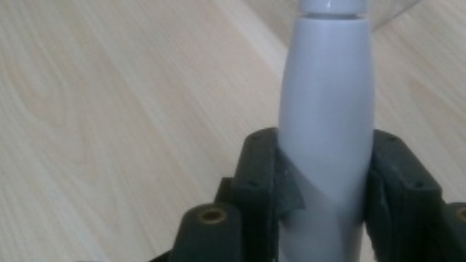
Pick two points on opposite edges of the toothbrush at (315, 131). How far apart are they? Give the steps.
True size ≈ 2.3 cm
Opposite edges: (279, 130), (372, 135)
Apparent size = √((372 − 279)² + (135 − 130)²) = 93 px
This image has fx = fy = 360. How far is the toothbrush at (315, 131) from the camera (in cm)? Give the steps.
Distance = focal length × true size ÷ apparent size = 360 × 2.3 ÷ 93 = 8.9 cm
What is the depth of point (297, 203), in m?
0.087
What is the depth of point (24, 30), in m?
0.252
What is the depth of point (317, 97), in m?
0.082
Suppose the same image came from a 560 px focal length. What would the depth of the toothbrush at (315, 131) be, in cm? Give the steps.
Distance = focal length × true size ÷ apparent size = 560 × 2.3 ÷ 93 = 13.8 cm
